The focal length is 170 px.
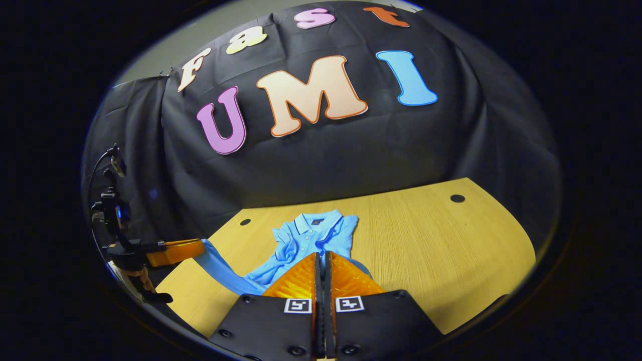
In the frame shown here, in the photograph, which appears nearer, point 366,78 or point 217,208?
point 366,78

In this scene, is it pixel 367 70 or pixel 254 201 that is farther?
pixel 254 201

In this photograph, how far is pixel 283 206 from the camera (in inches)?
27.62

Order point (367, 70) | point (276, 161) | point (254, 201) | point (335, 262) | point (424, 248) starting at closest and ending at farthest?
point (335, 262) < point (424, 248) < point (367, 70) < point (276, 161) < point (254, 201)

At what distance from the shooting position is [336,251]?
1.192 ft

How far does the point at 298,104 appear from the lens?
0.50m

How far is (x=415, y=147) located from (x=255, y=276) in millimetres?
668

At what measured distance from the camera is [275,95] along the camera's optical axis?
1.624 feet

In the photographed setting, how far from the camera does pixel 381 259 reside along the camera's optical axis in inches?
11.87

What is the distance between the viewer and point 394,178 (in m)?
0.56

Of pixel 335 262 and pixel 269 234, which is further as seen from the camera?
pixel 269 234

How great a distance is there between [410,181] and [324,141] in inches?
14.24

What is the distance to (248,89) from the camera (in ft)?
1.61

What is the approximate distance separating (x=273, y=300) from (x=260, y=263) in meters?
0.39

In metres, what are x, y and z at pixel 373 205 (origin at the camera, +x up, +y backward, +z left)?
(-0.081, -0.527, -0.177)

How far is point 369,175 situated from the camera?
0.57 m

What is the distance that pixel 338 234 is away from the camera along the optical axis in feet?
1.41

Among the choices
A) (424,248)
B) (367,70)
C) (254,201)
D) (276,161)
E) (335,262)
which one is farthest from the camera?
(254,201)

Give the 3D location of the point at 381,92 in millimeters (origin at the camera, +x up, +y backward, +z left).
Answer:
(364, -441, -207)

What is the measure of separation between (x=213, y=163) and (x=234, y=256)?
19.53 inches

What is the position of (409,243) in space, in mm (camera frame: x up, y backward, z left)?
(-159, -315, -206)

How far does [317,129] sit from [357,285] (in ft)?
1.76
